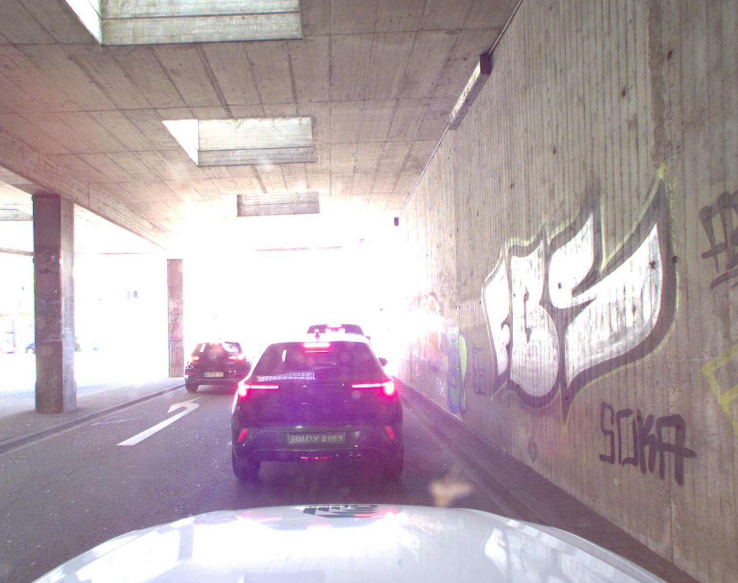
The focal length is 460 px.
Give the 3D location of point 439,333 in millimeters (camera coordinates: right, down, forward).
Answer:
(1313, 818, 8809)

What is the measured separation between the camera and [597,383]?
11.9 ft

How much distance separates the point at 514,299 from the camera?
525 centimetres

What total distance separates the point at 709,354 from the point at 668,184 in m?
1.02

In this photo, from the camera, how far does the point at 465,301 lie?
7.15 meters

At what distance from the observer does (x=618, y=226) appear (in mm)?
3438

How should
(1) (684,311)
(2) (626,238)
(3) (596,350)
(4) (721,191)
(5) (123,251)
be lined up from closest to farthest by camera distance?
(4) (721,191), (1) (684,311), (2) (626,238), (3) (596,350), (5) (123,251)

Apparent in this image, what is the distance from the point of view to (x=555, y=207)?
435 cm

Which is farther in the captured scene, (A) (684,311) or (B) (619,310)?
(B) (619,310)

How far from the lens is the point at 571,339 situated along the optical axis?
4.04 meters

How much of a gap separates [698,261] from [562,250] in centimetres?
152

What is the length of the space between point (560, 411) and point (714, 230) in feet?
6.88

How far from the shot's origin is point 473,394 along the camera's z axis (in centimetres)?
670

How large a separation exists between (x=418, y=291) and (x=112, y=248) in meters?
11.9

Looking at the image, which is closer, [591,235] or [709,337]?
[709,337]

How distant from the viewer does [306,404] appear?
424cm

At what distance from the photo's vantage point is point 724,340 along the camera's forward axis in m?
2.53

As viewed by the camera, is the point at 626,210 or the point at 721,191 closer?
the point at 721,191

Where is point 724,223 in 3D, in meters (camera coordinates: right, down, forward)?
(1.82, -0.33, 2.55)

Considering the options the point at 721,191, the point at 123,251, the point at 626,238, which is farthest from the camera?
the point at 123,251

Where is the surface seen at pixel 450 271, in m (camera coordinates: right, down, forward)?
(1.33, -0.30, 7.88)

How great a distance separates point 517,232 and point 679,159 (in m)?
2.31

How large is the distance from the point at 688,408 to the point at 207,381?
34.5 feet
